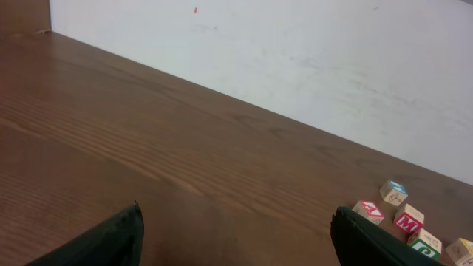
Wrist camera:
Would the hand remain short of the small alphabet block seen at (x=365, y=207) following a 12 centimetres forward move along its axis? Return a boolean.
true

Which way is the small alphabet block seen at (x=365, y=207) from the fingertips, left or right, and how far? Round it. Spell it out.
right: nineteen centimetres

